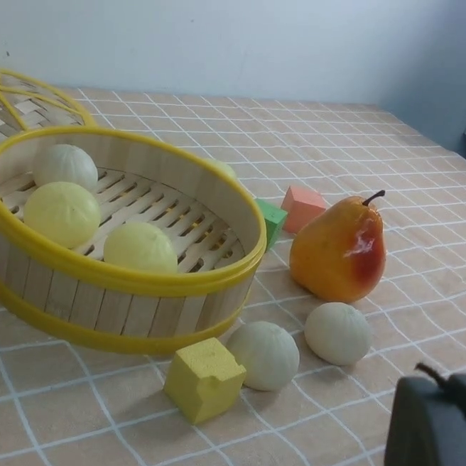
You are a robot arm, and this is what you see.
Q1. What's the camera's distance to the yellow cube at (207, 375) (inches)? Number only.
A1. 15.4

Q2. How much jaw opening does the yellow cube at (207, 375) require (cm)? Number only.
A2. 4.7

